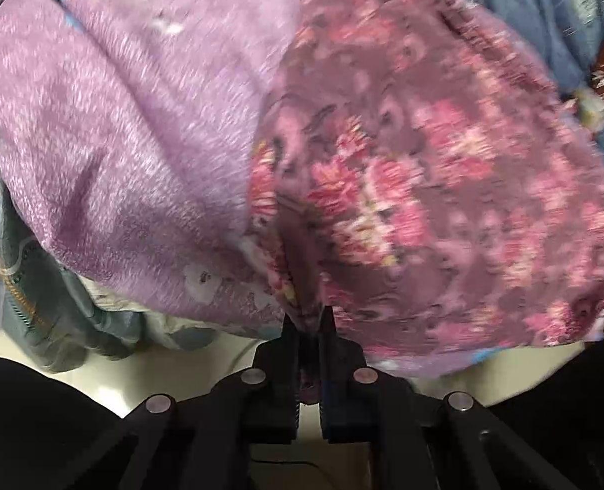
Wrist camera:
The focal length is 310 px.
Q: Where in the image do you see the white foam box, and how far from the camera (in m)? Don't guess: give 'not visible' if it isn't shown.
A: not visible
